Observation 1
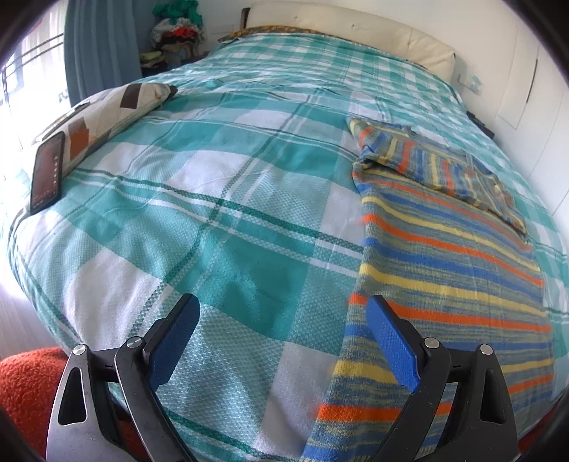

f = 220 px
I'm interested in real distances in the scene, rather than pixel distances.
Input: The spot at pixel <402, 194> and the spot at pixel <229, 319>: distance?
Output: 22 centimeters
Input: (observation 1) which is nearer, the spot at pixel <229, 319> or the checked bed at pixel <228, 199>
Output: the spot at pixel <229, 319>
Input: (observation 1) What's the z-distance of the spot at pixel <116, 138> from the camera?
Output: 29 centimeters
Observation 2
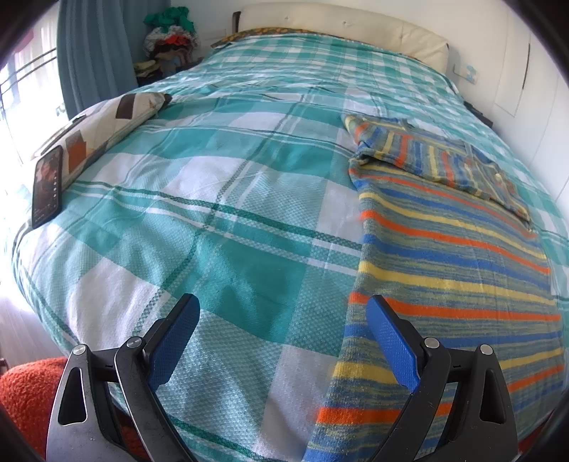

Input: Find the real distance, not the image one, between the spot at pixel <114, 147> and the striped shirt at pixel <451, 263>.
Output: 53 centimeters
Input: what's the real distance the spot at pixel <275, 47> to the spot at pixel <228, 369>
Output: 158 centimeters
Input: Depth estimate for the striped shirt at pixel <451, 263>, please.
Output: 15 centimeters
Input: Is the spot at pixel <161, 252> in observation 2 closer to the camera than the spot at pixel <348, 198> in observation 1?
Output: yes
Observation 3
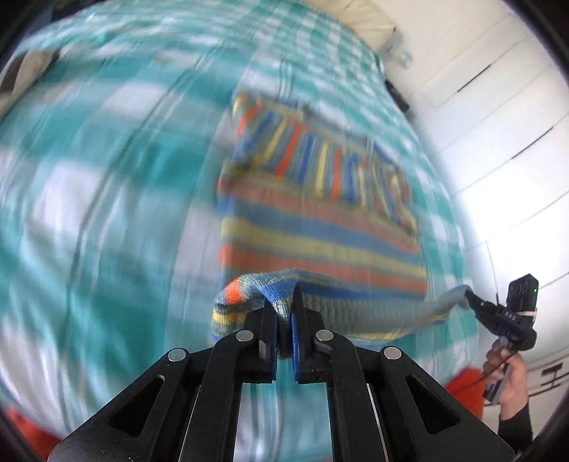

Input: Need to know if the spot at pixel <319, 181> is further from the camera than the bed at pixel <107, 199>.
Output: yes
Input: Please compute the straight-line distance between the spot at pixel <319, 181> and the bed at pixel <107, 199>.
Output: 26 centimeters
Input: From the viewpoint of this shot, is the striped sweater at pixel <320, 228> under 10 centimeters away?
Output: no
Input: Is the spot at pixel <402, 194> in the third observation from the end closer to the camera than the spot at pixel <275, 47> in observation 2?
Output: yes
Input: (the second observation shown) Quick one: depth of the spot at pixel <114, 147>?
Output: 30 centimeters
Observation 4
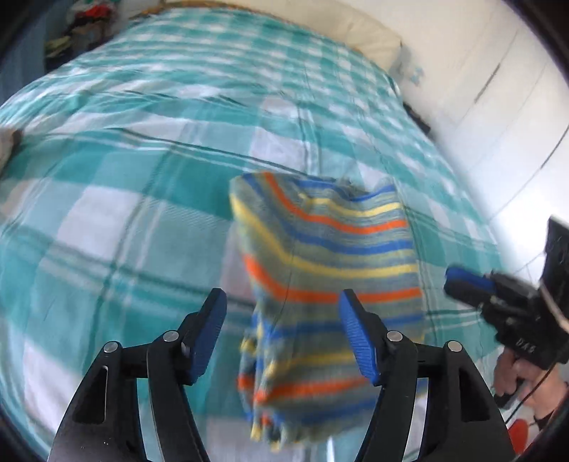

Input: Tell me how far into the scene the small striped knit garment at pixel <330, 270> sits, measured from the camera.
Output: 19 centimeters
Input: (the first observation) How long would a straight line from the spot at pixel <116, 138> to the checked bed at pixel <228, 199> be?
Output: 31 centimeters
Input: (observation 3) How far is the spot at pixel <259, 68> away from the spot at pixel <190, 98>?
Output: 22 centimeters
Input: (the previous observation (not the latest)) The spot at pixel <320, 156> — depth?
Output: 32 centimeters
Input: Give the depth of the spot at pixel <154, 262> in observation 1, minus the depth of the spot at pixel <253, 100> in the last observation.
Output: -22 centimeters
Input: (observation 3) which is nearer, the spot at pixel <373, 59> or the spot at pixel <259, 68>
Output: the spot at pixel <259, 68>
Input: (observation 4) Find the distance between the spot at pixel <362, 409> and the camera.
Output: 12 centimeters
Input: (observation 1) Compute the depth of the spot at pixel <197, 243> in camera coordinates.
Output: 16 centimeters
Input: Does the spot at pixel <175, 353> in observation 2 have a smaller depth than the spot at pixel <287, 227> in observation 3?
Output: yes
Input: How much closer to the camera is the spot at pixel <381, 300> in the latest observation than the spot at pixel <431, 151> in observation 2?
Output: 10 centimeters
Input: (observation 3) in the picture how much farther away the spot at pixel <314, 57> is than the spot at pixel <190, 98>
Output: 39 centimeters
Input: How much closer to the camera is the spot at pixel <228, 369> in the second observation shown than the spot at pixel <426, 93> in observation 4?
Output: 120 centimeters
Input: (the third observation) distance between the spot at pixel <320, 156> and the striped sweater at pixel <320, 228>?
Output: 13 centimeters
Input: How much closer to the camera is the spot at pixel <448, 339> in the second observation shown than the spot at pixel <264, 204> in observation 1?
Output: 8 centimeters
